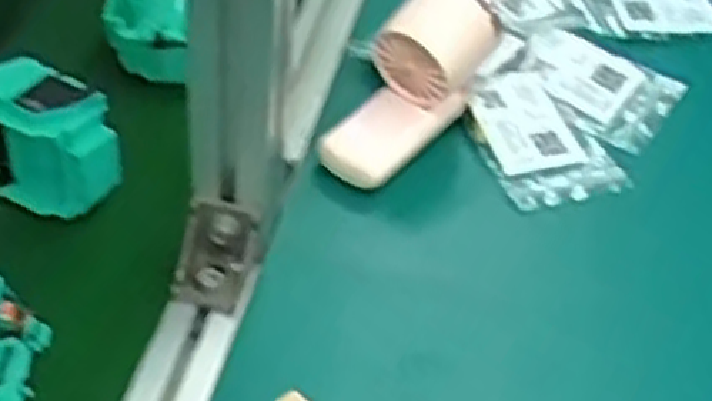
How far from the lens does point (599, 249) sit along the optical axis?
612 mm

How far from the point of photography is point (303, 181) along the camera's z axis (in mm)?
604

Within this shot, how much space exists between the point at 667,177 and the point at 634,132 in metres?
0.053

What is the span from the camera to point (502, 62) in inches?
26.01

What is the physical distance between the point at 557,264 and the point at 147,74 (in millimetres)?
268

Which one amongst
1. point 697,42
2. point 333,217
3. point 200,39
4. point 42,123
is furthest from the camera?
point 697,42

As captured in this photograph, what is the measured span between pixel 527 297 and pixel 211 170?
21.7cm

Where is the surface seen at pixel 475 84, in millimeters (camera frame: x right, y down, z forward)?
(70, -68, 635)

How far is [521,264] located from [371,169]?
0.106 metres

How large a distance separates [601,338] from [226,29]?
0.306m

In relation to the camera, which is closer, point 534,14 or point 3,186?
point 3,186

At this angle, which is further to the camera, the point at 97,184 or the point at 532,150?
the point at 532,150

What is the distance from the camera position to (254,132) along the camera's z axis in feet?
1.672

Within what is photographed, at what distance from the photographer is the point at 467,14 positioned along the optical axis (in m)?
0.592

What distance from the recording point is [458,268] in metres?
0.643

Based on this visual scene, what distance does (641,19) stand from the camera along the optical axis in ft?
2.326

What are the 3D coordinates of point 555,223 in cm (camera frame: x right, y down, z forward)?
(11.4, 1.3, 61.3)

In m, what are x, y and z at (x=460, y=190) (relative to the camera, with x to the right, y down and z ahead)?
(0.062, -0.006, 0.645)

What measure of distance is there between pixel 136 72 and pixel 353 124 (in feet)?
0.469

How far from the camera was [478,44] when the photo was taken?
608 mm

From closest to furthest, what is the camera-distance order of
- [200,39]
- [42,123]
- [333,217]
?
1. [200,39]
2. [42,123]
3. [333,217]

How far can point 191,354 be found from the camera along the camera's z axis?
1.750 feet
